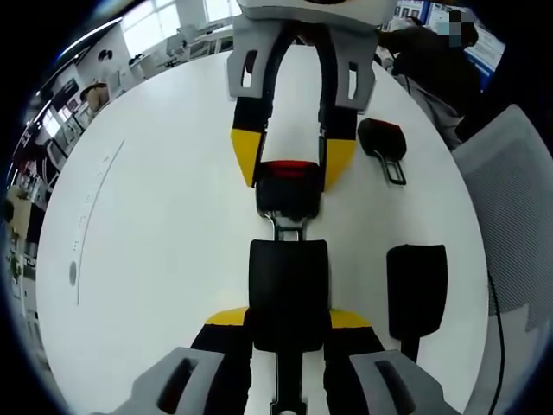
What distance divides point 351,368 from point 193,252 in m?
0.14

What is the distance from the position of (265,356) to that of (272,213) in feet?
0.37

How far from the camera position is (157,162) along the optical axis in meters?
0.18

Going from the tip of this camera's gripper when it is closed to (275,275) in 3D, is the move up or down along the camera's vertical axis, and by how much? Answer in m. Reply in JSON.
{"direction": "up", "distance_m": 0.026}

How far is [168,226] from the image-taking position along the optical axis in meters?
0.15

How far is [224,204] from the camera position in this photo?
15.9cm

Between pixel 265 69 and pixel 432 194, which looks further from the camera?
pixel 432 194

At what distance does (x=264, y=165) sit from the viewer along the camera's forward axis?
144 millimetres

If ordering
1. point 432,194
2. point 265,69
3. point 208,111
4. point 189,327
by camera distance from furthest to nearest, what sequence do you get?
point 208,111 > point 432,194 > point 189,327 > point 265,69

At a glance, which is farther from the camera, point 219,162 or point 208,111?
point 208,111

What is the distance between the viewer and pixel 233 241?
14.6 centimetres

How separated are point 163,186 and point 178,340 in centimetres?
15.9

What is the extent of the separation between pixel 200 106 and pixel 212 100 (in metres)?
0.02

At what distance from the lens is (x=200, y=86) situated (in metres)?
0.26

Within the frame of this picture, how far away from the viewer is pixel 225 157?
0.18 m

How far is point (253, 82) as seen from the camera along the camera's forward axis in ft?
0.31

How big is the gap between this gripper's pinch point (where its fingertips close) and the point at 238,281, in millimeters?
45

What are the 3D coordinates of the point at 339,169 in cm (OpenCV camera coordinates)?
(4.2, -3.9, 13.3)

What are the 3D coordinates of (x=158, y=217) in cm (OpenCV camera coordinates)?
(-13.0, -0.3, 15.6)

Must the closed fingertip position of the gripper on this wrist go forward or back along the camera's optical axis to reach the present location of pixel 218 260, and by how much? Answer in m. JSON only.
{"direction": "forward", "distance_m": 0.025}

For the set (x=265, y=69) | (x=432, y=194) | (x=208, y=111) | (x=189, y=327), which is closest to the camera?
(x=265, y=69)

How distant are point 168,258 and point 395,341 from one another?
21.4cm

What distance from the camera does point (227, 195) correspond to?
0.16 metres

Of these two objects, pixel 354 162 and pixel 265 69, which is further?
pixel 354 162

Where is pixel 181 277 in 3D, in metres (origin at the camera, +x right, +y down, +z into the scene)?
(-0.090, 0.049, 0.135)

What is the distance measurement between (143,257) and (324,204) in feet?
0.61

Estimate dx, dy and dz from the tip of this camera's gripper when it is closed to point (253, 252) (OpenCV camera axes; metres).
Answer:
(-0.024, -0.037, 0.004)
